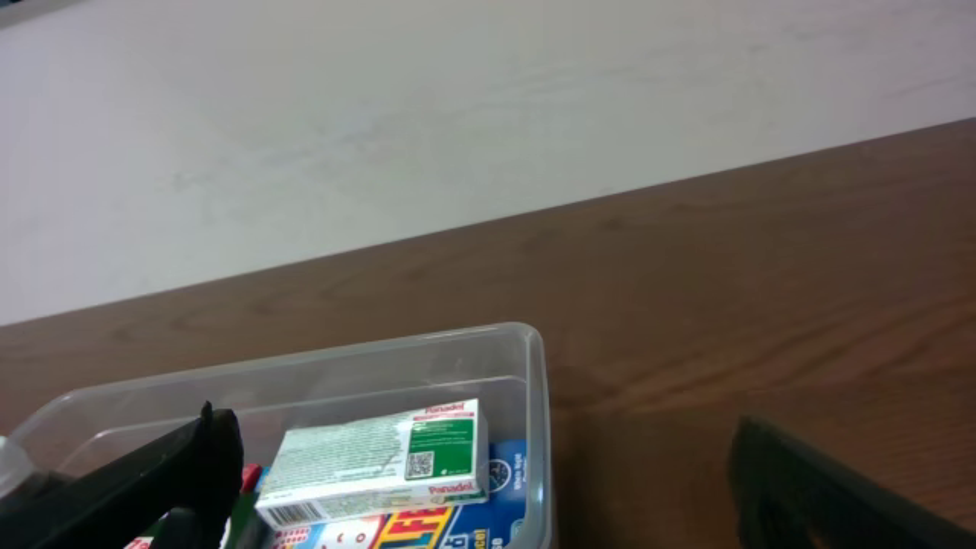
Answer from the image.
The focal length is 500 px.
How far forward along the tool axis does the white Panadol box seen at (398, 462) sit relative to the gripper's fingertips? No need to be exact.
11 centimeters
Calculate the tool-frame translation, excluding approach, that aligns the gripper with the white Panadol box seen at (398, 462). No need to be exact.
left 4 centimeters / down 12 centimeters
